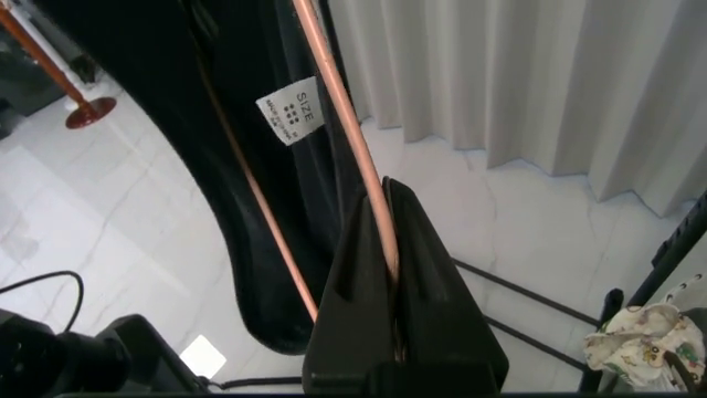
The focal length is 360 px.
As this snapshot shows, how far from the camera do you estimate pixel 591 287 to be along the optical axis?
111.2 cm

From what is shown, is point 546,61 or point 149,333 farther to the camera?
point 546,61

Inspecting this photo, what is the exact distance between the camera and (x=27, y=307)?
64.32 inches

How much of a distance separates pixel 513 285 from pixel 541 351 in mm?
210

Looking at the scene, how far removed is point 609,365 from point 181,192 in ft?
6.254

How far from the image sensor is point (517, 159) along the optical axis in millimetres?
1498

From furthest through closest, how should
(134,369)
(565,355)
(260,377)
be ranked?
1. (260,377)
2. (565,355)
3. (134,369)

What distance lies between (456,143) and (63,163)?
2628mm

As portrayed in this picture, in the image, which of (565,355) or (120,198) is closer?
(565,355)

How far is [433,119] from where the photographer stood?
5.455 ft

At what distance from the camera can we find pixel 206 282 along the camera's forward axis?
1.482m

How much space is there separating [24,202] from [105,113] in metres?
0.896

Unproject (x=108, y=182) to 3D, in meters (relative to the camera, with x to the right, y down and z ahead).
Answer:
(-1.471, -0.097, 2.158)

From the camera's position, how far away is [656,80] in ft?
3.135

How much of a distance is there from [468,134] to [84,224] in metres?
2.069

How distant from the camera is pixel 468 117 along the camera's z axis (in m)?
1.486

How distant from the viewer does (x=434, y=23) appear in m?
1.289

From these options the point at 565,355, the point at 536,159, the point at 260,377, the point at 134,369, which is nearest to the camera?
the point at 134,369

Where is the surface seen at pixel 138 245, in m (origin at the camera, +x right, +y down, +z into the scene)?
(-1.035, 0.230, 1.735)

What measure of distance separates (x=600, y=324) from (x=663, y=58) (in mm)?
741

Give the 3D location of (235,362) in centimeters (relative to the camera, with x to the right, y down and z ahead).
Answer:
(-39.5, 56.3, 122.6)

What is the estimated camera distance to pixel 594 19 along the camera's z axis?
96.7 cm

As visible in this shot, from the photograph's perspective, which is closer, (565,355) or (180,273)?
(565,355)
